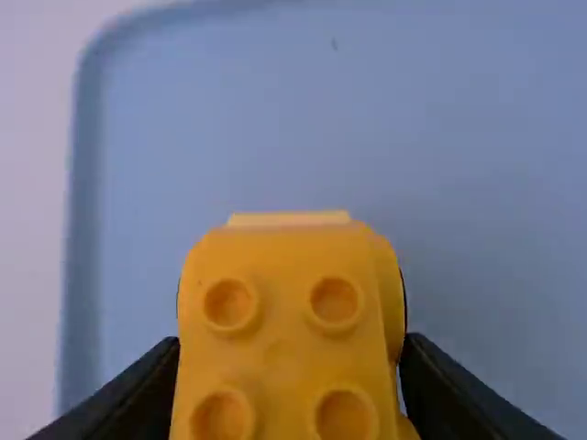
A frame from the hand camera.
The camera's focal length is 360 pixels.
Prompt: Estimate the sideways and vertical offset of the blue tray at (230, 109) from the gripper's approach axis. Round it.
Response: Left by 3 cm / up by 5 cm.

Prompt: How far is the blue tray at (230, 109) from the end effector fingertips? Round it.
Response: ~12 cm.

